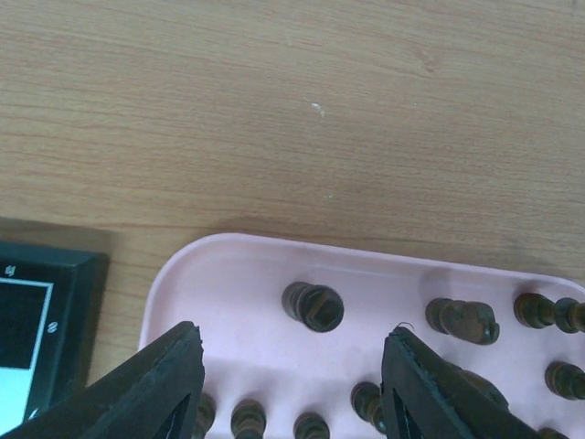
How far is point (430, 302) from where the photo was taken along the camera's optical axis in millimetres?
171

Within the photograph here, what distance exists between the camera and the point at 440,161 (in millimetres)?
188

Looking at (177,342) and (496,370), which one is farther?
(496,370)

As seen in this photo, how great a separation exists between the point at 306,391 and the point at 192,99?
0.149m

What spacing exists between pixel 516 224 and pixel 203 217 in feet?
0.532

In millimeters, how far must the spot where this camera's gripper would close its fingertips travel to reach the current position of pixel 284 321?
69

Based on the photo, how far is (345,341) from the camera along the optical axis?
6.49 inches

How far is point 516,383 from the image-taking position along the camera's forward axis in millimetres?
172

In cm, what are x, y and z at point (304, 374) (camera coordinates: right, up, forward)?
(0.5, -7.0, 16.1)

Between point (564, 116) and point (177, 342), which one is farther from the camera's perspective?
point (564, 116)

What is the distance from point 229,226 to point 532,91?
0.612 feet

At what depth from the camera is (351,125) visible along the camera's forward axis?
185mm

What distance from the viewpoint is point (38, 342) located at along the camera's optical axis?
0.449 ft

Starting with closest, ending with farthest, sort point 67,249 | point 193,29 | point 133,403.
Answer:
point 133,403
point 67,249
point 193,29

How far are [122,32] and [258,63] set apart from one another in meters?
0.069

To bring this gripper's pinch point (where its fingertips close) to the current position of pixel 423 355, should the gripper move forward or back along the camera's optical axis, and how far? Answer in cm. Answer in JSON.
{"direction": "back", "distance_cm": 2.3}

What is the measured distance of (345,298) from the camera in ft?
0.551

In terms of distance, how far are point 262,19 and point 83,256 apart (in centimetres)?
14.6

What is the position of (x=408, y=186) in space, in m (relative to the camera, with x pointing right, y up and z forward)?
(0.059, 0.017, 0.184)

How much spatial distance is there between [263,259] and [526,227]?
14.1 cm

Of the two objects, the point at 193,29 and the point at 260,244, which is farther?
the point at 193,29

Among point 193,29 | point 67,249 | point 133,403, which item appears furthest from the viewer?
point 193,29

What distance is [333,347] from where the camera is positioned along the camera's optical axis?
0.164 metres

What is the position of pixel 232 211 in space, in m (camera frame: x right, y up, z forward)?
(-0.029, 0.003, 0.171)

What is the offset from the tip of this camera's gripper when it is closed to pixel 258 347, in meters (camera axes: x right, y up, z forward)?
(-0.017, -0.024, 0.065)

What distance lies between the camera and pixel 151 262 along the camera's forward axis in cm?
16.3

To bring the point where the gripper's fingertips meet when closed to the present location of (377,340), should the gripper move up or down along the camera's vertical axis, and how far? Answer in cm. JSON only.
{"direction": "down", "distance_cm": 2.3}
